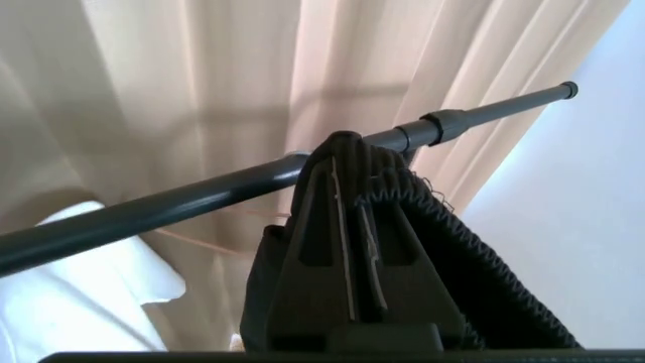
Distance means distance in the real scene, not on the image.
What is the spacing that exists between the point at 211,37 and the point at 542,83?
0.98m

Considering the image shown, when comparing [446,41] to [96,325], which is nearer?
[96,325]

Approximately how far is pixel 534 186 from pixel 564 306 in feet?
1.58

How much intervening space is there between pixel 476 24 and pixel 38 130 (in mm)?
657

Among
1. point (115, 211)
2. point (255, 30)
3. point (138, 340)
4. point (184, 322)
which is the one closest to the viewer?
point (115, 211)

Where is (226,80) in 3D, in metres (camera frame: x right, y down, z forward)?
(-0.121, -0.133, 0.426)

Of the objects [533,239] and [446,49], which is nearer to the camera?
[446,49]

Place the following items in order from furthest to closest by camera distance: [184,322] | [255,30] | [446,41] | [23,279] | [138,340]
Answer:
[184,322] > [446,41] > [138,340] > [255,30] > [23,279]

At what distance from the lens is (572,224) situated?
44.72 inches

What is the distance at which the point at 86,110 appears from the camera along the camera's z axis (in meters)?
0.34

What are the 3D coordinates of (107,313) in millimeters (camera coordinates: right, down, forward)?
(-268, 164, 411)

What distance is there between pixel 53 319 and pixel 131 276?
0.15 m

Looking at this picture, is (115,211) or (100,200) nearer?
(115,211)

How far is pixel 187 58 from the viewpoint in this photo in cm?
38.8

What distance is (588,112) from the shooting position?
100.1cm

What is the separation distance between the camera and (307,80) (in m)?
0.48

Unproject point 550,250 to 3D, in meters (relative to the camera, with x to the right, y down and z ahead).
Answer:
(0.865, 0.254, 1.229)

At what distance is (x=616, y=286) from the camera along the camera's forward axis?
1.09 m

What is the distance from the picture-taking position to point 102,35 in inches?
11.01

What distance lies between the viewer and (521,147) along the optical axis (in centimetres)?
119.9

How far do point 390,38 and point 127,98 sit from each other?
370mm

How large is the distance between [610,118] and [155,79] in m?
1.20

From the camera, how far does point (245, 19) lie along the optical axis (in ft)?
1.21
